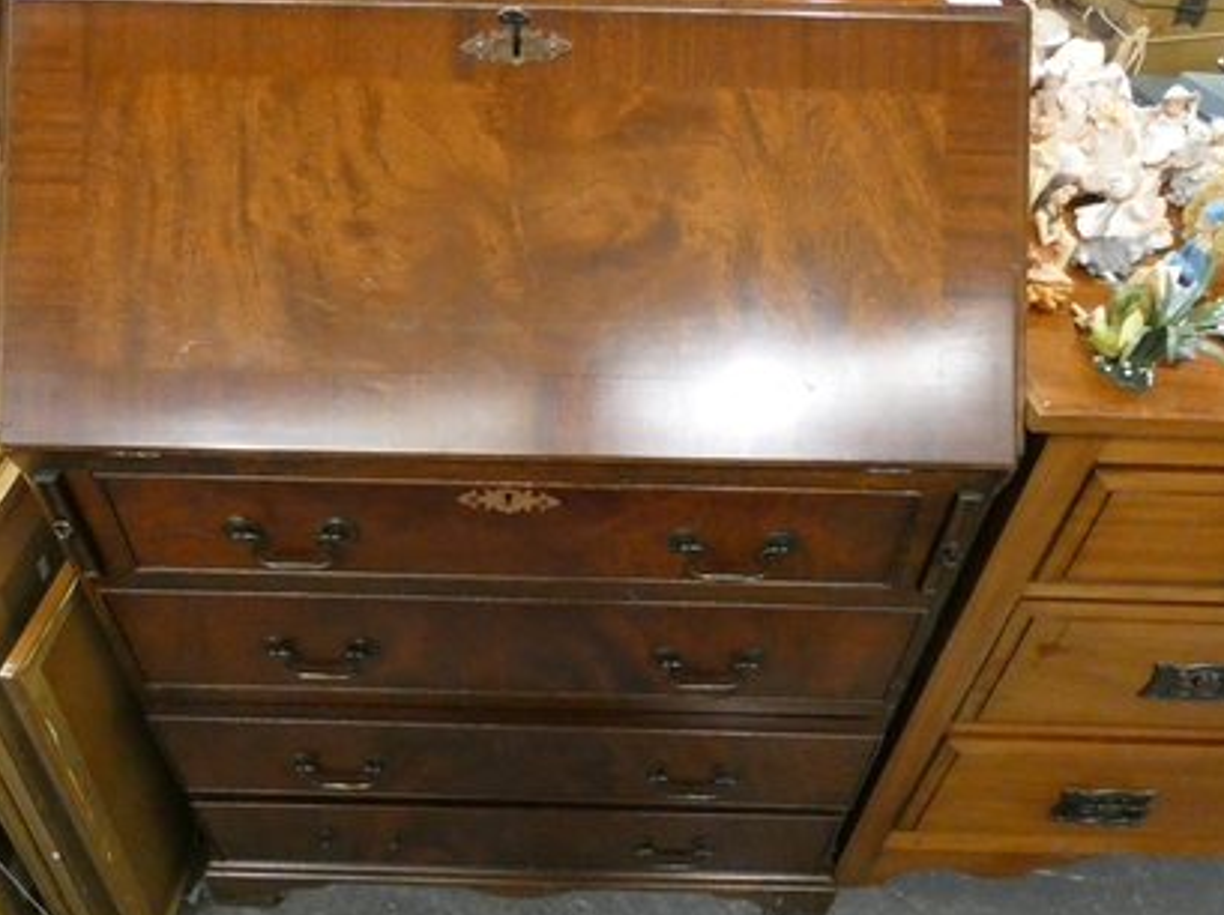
The overall length of the bottom drawer at (513, 838) works out to 68 cm.
The real-world length of the brass drawer handle at (291, 563) comes to approximately 10 cm.
A ruler laid along the top drawer at (534, 527) would read about 65 cm.
In terms of distance to the camera, between the bottom drawer at (513, 838) and the mahogany writing bureau at (516, 390) the larger belongs to the bottom drawer.
The distance of the bottom drawer at (513, 838) from the mahogany writing bureau at (516, 390) is about 60 cm.
